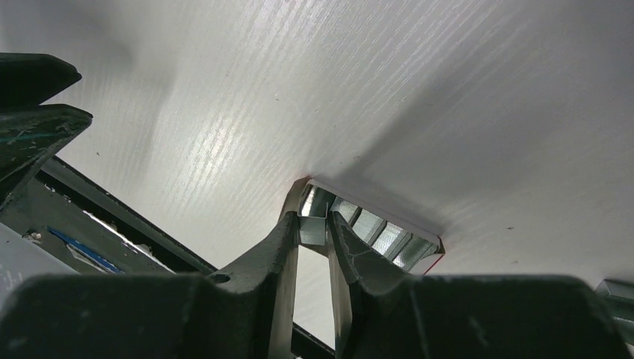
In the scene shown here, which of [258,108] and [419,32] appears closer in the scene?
[419,32]

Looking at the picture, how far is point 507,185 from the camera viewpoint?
12.4cm

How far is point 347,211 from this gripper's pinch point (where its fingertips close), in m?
0.018

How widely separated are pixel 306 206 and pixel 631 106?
12.2 centimetres

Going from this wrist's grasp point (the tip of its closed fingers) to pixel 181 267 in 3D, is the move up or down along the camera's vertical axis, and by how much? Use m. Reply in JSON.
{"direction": "down", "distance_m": 0.053}

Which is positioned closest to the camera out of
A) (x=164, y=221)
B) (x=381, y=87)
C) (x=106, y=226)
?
(x=381, y=87)

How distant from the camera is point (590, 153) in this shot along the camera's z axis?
4.23 inches

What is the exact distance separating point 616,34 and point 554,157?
0.131 ft

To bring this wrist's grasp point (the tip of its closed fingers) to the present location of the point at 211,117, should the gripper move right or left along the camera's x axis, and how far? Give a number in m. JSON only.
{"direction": "left", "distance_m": 0.048}

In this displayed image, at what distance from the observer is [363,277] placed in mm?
74

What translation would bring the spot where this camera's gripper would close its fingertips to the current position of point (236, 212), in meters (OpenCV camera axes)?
(-0.044, 0.002, 0.040)

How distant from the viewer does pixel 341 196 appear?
15.2 cm

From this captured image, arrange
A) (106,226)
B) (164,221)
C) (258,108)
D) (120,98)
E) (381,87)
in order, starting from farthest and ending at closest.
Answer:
1. (106,226)
2. (164,221)
3. (120,98)
4. (258,108)
5. (381,87)

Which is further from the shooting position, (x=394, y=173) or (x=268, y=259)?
(x=394, y=173)

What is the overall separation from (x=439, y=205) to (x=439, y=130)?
36 mm

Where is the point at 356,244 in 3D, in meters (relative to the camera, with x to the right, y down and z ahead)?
(0.013, 0.020, 0.100)

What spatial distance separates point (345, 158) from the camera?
14.2cm

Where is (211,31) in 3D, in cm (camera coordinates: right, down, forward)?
(-4.1, -5.9, 12.7)

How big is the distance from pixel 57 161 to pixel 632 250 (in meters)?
0.321

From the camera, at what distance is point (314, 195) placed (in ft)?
0.510

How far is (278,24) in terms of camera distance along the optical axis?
117 mm

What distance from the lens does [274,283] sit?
6.9 centimetres

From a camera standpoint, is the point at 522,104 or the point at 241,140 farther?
the point at 241,140

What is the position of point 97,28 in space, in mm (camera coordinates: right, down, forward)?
(-98, -69, 144)

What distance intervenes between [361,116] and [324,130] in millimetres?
18

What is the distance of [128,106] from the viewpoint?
167mm
